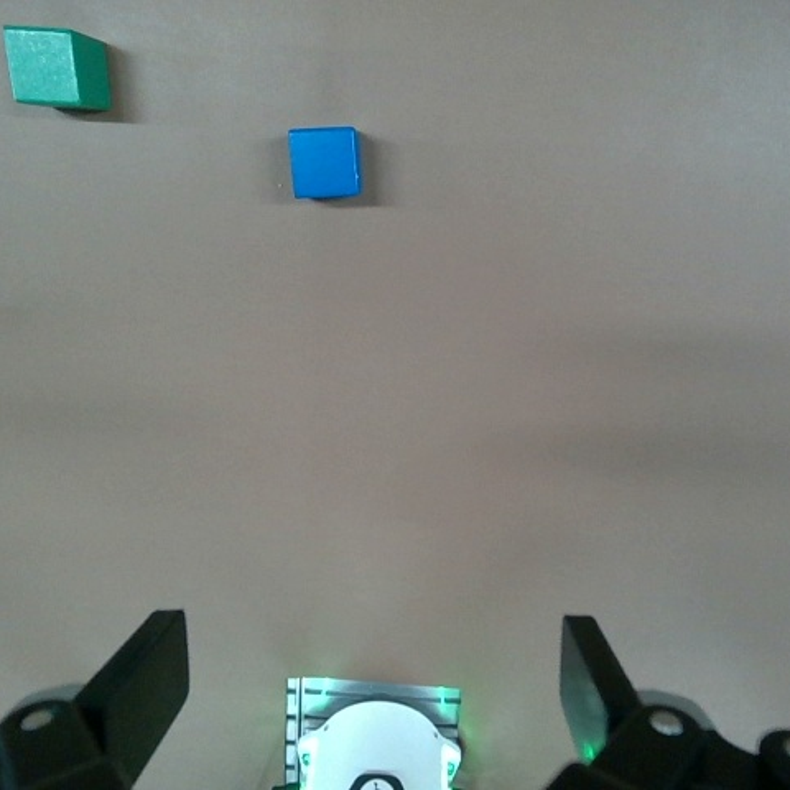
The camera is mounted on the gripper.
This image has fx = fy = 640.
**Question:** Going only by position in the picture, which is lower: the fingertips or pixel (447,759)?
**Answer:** pixel (447,759)

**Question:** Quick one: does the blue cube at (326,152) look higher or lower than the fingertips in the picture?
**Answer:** higher

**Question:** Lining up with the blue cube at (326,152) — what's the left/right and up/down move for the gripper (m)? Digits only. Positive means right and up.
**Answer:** [-0.059, +0.206]

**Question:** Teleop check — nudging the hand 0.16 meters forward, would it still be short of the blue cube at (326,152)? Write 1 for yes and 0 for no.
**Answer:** 1

